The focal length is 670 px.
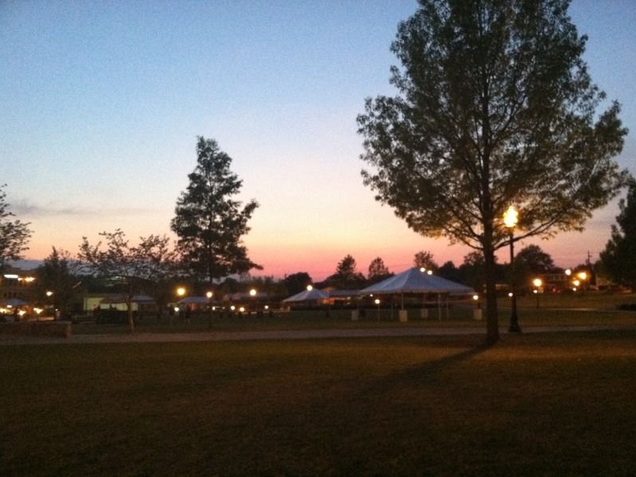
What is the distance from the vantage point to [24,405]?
11.2 m

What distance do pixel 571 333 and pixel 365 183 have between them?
11488 mm

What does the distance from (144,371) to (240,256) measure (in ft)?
88.6

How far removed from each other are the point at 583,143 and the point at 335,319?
3035cm

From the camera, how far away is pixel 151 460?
7.51 m

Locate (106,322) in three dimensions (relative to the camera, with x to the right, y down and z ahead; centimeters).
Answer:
(-1469, 583, 4692)

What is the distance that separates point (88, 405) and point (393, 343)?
14.2m

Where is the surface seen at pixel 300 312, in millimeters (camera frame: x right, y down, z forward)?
(-1764, 7554, 69314)

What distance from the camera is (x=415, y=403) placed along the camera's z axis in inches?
416

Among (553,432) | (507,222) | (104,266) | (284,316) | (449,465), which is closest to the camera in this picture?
(449,465)

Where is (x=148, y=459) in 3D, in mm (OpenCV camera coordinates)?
(-1900, 2477, 7552)

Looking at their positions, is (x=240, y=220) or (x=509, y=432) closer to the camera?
(x=509, y=432)

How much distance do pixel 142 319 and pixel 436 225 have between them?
3964cm

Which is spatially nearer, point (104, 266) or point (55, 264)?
point (104, 266)

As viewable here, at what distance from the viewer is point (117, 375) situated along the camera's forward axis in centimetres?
1495

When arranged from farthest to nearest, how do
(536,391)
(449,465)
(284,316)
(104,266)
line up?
(284,316)
(104,266)
(536,391)
(449,465)

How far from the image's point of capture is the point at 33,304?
66.7m

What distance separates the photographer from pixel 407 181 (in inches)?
841

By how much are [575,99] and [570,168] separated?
209 centimetres

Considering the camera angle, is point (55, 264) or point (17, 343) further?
point (55, 264)

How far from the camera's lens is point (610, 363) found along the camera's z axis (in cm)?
1530

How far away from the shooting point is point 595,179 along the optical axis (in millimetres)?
20511

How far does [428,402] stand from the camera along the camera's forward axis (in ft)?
34.8
